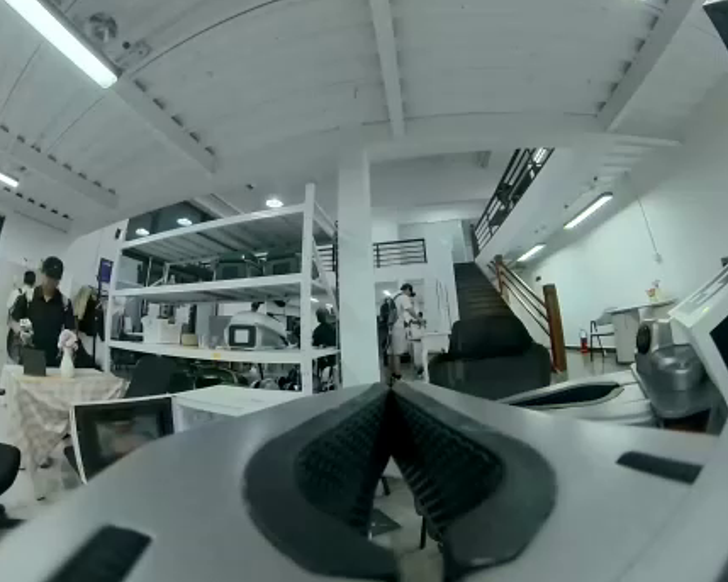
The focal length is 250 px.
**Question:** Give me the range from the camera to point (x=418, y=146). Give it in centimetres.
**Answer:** 185.0 cm.

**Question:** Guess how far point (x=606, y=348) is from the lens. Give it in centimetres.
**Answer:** 297.6 cm.

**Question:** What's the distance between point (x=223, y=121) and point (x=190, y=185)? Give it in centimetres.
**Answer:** 105.7 cm.

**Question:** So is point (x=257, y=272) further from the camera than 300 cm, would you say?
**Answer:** Nope.

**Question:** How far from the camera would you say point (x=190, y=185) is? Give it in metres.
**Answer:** 2.481 m.

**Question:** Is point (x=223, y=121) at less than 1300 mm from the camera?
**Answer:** Nope.

